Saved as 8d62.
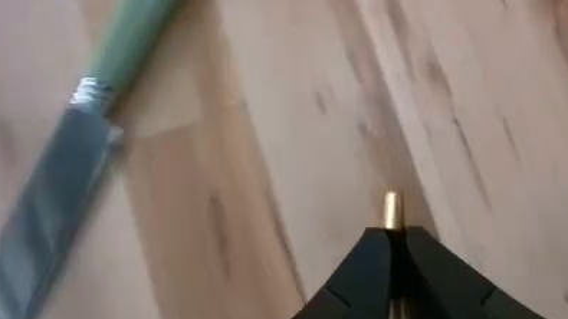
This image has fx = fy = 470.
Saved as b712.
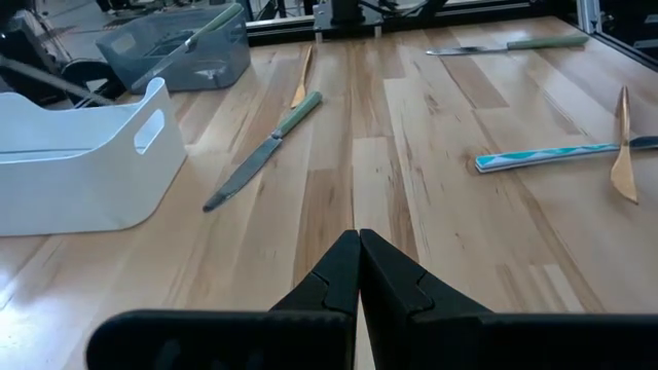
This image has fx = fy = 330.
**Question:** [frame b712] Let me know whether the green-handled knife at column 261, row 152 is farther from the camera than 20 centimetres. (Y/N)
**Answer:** Y

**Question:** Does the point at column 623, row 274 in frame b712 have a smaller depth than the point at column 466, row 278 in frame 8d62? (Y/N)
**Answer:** N

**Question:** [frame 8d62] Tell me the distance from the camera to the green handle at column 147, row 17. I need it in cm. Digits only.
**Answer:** 15.0

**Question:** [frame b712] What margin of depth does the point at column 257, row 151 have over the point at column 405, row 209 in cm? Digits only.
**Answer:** 8.4

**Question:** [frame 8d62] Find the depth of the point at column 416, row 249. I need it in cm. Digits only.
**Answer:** 8.7

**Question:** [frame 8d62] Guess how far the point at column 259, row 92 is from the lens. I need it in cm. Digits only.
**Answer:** 14.5

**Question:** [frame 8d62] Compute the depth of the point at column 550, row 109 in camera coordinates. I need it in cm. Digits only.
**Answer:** 12.9

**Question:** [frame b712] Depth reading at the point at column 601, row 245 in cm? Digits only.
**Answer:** 21.5

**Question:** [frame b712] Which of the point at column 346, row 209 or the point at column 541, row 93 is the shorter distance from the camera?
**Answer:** point at column 346, row 209

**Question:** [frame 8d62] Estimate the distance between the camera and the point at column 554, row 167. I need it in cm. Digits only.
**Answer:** 12.6

